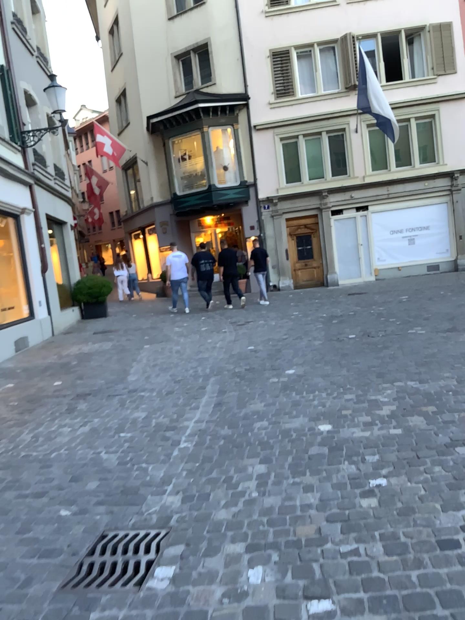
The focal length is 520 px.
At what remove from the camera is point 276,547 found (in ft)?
7.32

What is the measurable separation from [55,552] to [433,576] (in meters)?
1.68

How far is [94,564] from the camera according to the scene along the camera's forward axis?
92.4 inches

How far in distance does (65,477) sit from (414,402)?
8.20ft

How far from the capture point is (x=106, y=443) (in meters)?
3.82

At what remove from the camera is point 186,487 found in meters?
2.96

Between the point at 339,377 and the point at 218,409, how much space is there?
1212 mm

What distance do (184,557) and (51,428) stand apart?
239 cm

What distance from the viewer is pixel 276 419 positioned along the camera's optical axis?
3.91m

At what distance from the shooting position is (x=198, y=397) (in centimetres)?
484

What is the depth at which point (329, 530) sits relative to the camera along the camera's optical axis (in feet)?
7.54

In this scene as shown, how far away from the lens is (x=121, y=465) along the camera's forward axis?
3396 millimetres

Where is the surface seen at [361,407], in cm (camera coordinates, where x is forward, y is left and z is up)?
(389, -97, -78)

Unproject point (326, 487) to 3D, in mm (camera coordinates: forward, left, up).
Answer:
(2697, -499, -958)

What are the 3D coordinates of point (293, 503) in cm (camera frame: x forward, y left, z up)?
(258, -31, -100)

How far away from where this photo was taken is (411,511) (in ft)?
7.70
